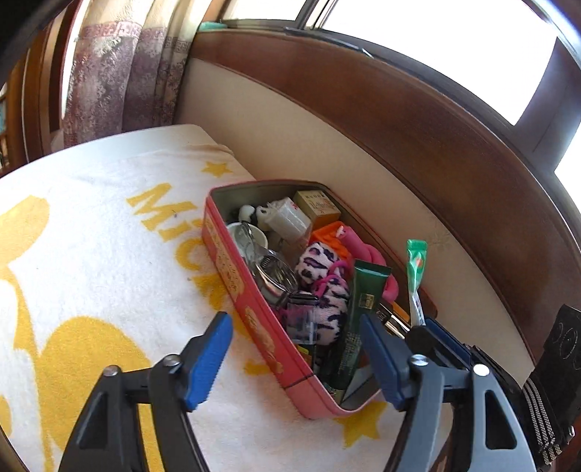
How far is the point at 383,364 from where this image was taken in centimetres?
7.3

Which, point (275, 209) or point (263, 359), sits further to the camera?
point (275, 209)

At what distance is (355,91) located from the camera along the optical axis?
0.778 feet

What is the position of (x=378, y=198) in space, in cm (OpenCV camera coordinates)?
(10.9, -4.9, 26.9)

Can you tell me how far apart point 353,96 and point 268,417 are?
351 millimetres

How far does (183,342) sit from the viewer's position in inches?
6.38

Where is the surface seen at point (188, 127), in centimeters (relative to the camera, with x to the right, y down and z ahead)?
(-24.9, -27.0, 47.3)

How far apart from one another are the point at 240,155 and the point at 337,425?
495 millimetres

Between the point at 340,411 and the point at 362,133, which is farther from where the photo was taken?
the point at 362,133

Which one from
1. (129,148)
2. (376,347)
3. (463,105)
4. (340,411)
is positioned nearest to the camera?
(376,347)

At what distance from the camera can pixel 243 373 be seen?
16.0cm

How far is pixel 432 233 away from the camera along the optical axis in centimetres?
22.3

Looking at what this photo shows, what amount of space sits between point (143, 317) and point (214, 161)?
0.985ft

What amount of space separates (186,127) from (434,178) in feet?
1.732

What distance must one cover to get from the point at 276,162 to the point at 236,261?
262mm

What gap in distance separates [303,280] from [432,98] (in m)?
0.229

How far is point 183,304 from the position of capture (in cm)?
18.8

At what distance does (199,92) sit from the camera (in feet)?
1.895

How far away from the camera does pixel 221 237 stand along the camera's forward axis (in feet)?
0.652

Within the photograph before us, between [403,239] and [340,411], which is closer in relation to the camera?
[340,411]

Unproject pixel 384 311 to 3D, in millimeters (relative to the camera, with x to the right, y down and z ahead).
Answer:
(74, 59, 161)

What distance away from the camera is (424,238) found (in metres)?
0.232

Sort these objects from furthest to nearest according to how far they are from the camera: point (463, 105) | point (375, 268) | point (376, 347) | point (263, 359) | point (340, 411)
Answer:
point (463, 105)
point (263, 359)
point (375, 268)
point (340, 411)
point (376, 347)
